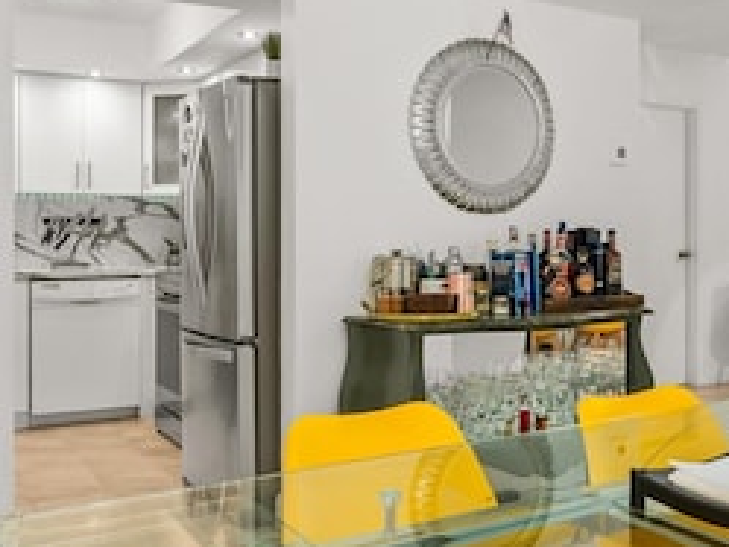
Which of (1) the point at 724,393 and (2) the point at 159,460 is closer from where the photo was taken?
(2) the point at 159,460

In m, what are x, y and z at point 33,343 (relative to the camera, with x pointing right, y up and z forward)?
(-1.94, -0.42, 5.69)

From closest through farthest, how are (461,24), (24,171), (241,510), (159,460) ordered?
(241,510) → (461,24) → (159,460) → (24,171)

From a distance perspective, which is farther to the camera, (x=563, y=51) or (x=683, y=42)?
(x=683, y=42)

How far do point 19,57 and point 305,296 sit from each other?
3.24m

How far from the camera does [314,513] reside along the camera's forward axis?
1.67 meters

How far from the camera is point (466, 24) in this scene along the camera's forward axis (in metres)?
3.76

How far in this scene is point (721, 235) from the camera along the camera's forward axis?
6.75 m

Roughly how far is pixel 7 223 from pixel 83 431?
2867mm

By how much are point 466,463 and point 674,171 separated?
533cm

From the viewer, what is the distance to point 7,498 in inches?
119

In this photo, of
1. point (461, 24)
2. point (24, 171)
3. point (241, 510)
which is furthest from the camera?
point (24, 171)

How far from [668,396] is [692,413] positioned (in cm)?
7

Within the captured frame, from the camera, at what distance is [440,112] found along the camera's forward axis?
368 centimetres

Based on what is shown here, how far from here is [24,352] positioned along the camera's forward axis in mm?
5691

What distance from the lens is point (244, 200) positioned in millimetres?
3729

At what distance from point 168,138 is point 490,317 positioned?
3.54 m

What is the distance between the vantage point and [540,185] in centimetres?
392

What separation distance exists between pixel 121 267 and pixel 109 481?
7.21 ft

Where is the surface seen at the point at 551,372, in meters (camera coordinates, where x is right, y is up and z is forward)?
(0.78, -0.41, 3.64)

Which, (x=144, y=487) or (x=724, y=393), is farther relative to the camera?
(x=724, y=393)

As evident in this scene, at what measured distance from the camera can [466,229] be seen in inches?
149

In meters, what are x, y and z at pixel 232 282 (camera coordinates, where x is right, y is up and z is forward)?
(-0.52, -0.04, 3.79)
